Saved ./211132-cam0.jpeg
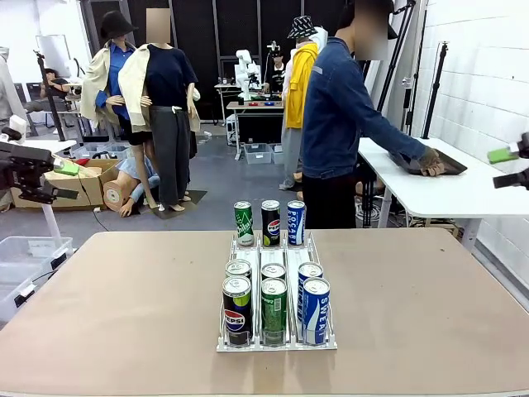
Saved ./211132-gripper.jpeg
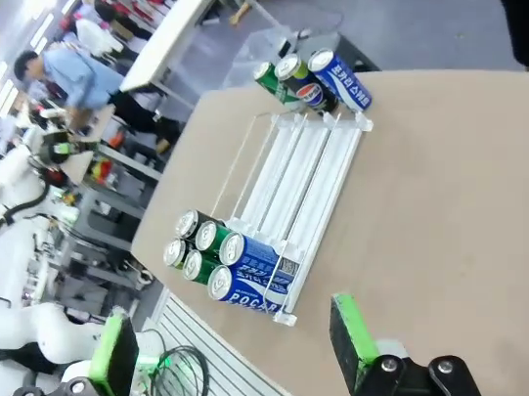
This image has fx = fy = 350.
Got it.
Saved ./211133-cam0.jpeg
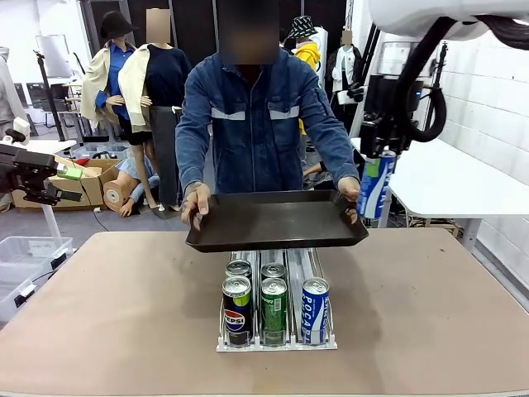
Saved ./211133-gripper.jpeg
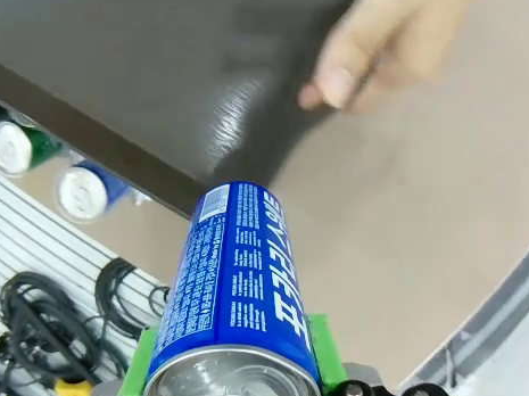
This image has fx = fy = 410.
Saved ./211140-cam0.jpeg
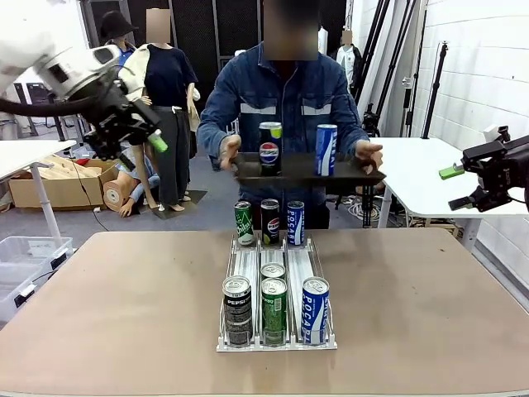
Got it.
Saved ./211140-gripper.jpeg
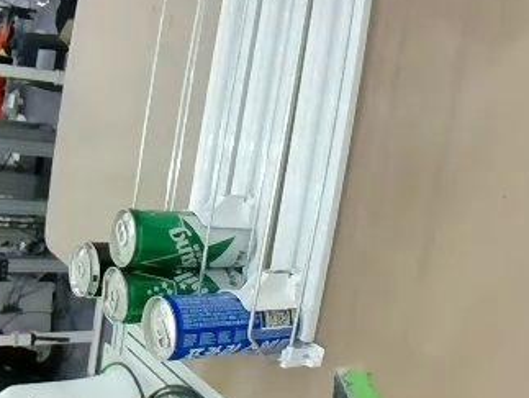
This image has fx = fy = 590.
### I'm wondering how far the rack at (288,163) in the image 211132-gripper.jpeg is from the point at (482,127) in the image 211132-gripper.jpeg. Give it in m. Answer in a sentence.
The distance from the point at (482,127) in the image 211132-gripper.jpeg to the rack at (288,163) in the image 211132-gripper.jpeg is 0.38 m.

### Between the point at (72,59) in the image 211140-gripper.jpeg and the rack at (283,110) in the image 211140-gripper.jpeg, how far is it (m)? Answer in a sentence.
Between the rack at (283,110) in the image 211140-gripper.jpeg and the point at (72,59) in the image 211140-gripper.jpeg, the distance is 0.60 m.

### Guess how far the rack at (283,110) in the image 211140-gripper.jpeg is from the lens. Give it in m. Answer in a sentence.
The estimated depth of the rack at (283,110) in the image 211140-gripper.jpeg from the camera is 0.56 m.

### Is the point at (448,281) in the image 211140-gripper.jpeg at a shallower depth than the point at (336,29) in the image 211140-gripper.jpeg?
Yes

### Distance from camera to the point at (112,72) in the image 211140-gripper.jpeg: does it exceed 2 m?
No

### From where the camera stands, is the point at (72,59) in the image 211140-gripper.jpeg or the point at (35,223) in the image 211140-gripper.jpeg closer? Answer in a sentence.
Checking the point at (72,59) in the image 211140-gripper.jpeg against the point at (35,223) in the image 211140-gripper.jpeg, the one with less depth is the point at (72,59) in the image 211140-gripper.jpeg.

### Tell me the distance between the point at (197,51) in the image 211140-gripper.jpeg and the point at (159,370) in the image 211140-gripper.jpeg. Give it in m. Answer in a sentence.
From the point at (197,51) in the image 211140-gripper.jpeg to the point at (159,370) in the image 211140-gripper.jpeg it is 0.58 m.

